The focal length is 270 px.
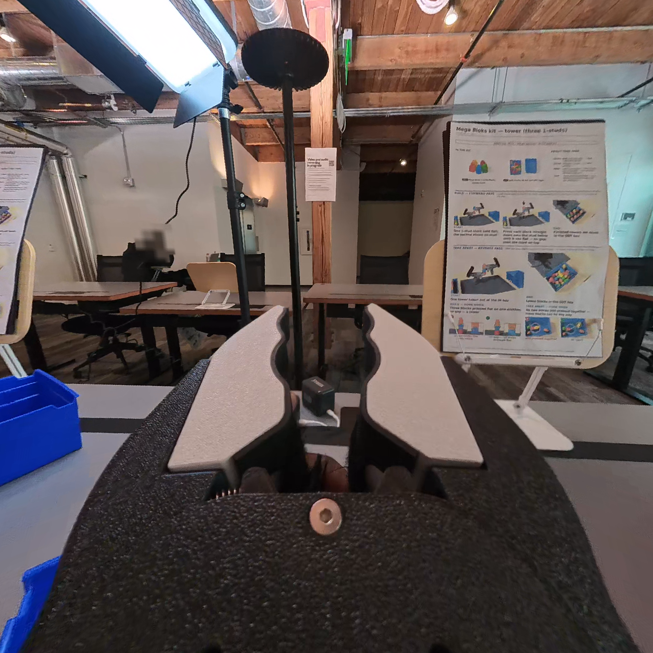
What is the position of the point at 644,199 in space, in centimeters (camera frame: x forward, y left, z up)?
(412.2, -478.2, 191.1)

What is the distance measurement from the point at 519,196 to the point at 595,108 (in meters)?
5.42

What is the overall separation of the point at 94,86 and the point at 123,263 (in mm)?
1879

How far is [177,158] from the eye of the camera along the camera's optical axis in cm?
430.6

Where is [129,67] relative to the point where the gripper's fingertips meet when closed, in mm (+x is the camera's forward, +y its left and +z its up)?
(381, 378, 487)

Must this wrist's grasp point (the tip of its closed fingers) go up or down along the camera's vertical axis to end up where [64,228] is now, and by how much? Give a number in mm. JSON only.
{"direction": "up", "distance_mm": 1625}

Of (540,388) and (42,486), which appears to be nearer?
(42,486)

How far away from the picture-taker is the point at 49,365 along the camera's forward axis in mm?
2551

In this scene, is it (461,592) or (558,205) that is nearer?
(461,592)

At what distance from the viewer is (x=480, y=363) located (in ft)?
1.63

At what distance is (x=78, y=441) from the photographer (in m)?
0.48

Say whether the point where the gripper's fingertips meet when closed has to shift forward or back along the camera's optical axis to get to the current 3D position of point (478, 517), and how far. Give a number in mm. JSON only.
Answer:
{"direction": "back", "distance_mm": 92}

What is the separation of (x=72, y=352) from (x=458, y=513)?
389.6 cm

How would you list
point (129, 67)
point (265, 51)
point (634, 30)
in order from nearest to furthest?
1. point (129, 67)
2. point (265, 51)
3. point (634, 30)

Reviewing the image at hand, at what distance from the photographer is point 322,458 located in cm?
45.5

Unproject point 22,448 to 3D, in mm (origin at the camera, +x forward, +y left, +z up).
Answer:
(420, 467, -188)

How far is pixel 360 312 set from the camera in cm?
183.6

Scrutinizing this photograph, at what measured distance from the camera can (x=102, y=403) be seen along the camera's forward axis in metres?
0.63

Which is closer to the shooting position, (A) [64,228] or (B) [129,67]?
(B) [129,67]

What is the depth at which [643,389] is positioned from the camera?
212.3 centimetres

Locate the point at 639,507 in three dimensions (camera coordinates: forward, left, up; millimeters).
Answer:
(388, -443, -256)

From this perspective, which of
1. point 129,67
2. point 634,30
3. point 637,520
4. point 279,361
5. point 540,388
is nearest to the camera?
point 279,361

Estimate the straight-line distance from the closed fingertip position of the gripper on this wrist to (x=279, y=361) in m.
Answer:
0.06

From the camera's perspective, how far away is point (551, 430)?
1.796 feet

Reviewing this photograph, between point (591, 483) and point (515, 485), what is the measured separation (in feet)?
1.86

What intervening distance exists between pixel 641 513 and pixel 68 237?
659.9 cm

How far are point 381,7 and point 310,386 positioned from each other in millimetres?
4168
